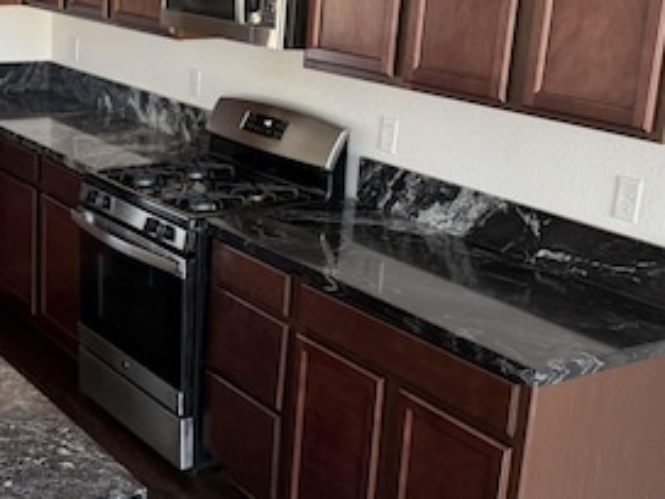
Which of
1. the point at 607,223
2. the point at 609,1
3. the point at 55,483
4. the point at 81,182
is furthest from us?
the point at 81,182

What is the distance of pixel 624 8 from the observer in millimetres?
2404

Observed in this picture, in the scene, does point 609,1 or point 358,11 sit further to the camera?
point 358,11

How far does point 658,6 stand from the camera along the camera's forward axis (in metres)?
2.34

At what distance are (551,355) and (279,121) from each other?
1.62 m

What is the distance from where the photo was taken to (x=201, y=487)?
3487mm

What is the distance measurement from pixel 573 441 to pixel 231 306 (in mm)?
1140

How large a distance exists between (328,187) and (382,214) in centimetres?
24

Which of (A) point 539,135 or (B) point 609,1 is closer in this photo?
(B) point 609,1

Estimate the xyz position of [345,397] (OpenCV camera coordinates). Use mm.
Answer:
(30, 394, 2878)

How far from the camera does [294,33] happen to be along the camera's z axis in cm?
323

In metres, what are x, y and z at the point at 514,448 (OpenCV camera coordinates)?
(0.39, 0.44, 2.45)

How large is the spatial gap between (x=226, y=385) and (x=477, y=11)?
139 centimetres

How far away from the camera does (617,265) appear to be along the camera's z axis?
2.89 meters

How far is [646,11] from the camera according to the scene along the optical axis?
2.36 meters

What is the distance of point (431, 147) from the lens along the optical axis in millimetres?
3336

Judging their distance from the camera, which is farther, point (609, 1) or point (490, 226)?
point (490, 226)

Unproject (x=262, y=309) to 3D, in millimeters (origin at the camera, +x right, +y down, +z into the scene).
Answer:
(-208, 176, 3123)

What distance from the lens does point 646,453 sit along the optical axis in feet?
9.05

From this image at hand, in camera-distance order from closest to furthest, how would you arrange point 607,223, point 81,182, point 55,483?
point 55,483, point 607,223, point 81,182

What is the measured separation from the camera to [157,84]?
454 cm

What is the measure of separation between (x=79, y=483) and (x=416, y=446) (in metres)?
1.19

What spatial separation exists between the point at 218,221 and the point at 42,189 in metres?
1.27
